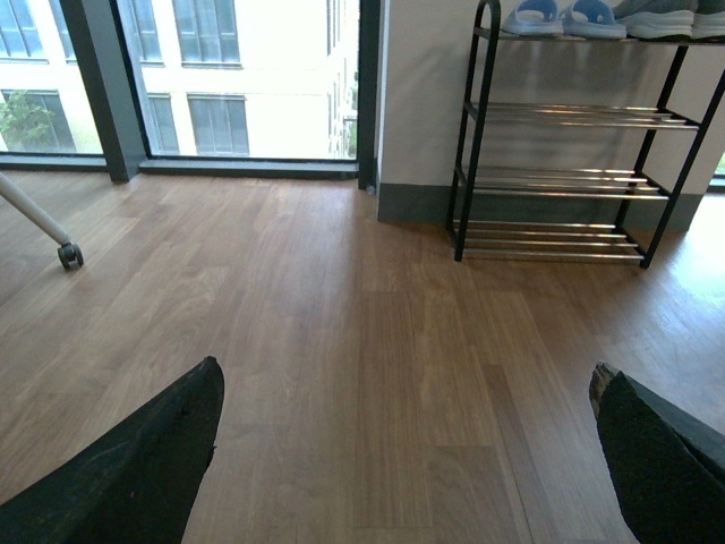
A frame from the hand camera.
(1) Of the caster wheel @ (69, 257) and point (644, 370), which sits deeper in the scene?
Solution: The caster wheel @ (69, 257).
